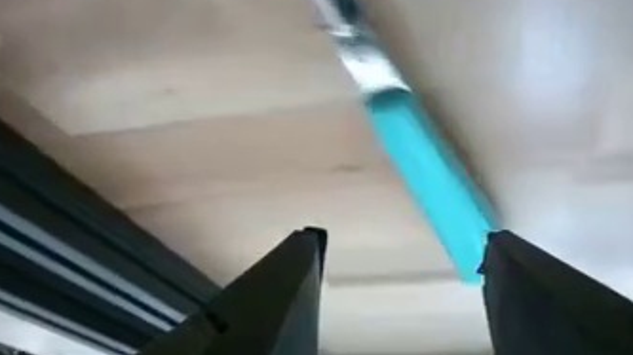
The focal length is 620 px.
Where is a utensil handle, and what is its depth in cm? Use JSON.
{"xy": [455, 205], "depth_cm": 17.4}
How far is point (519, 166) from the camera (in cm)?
17.5
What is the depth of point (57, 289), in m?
0.252
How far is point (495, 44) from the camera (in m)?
0.132
